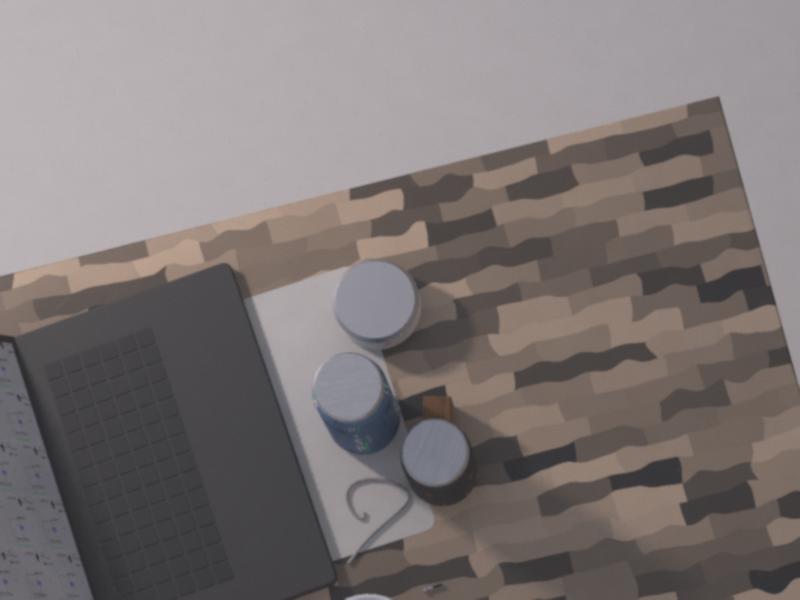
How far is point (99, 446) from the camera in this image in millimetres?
3069

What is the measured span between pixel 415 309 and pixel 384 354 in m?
0.059

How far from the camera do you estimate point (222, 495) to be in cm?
304.6

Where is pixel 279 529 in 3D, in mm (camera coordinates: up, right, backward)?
(-221, -116, -3032)

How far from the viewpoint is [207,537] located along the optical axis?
9.960 ft

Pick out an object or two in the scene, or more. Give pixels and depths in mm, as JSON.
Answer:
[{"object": "can", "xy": [376, 304], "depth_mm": 3056}]

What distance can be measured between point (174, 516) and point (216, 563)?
0.205 ft

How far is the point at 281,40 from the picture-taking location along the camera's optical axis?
13.405 ft

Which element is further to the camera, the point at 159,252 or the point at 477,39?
the point at 477,39

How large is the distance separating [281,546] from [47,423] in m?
0.263

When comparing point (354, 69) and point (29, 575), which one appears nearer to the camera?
point (29, 575)

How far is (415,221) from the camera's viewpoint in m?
3.111

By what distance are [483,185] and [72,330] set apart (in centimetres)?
43.0

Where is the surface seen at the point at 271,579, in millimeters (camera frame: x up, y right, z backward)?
(-268, -123, -3021)

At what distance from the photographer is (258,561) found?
119.15 inches

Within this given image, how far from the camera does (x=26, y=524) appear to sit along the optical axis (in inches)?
117.17

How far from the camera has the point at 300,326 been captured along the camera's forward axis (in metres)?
3.094

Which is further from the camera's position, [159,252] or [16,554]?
[159,252]
